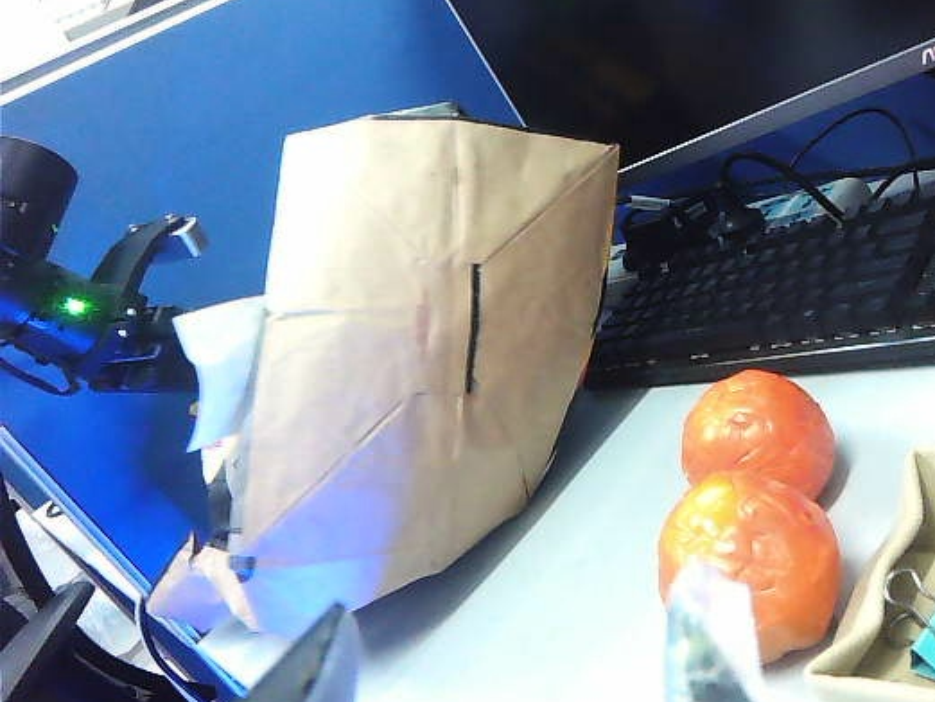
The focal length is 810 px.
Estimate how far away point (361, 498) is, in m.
0.46
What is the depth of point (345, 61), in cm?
82.7
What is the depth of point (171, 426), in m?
0.69
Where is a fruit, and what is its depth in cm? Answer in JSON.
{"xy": [747, 525], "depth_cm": 32.7}
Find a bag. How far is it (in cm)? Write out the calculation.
Location: (413, 349)
Opposite edges: (361, 603), (410, 119)
Size in pixels = √((410 − 361)² + (603 − 119)²) = 486 px
Real size ≈ 28.3 cm
Depth = focal length × real size / size in pixels = 810 × 28.3 / 486 = 47.2 cm
